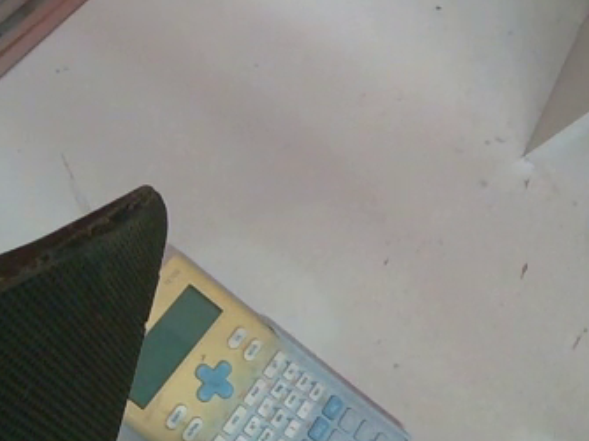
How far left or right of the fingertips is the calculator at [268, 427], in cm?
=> left by 5.8 cm
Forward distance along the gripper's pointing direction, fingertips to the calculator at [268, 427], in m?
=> 0.019 m
